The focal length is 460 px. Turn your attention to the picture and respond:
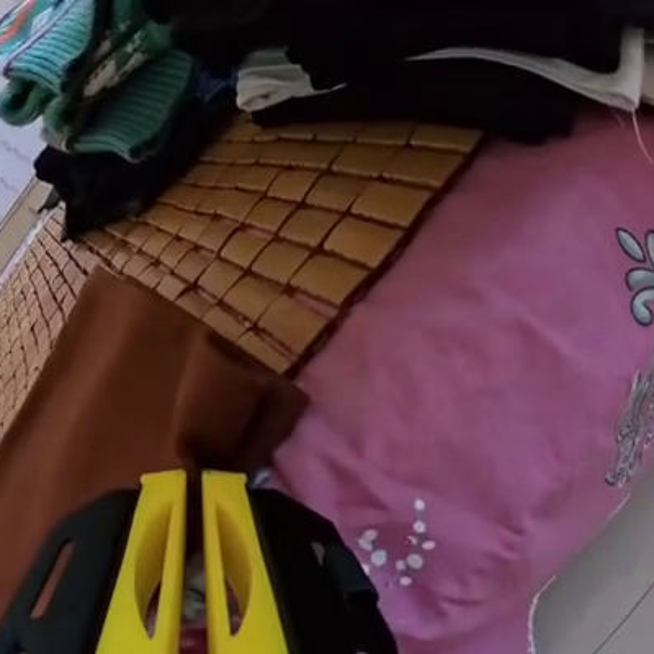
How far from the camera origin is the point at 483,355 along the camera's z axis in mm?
168

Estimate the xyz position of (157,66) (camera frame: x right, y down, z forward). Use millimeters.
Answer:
(-132, -247, 381)

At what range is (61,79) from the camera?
33.9 cm

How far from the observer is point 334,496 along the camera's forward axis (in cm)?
16.4

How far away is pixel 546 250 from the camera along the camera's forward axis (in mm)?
176

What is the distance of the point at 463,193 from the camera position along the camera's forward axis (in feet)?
0.70

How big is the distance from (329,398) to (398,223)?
0.294ft

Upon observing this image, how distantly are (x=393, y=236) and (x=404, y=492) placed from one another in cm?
11.4

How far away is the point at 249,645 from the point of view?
0.06m

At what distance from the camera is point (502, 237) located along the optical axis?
0.19 metres

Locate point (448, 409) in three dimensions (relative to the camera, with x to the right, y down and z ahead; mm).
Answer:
(44, 27, 163)

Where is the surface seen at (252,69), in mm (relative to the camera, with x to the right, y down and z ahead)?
(-40, -186, 313)

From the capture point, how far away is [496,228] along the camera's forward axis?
0.19m

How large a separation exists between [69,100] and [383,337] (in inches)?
14.58

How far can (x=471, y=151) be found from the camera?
224 mm

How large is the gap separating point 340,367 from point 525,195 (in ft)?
0.36
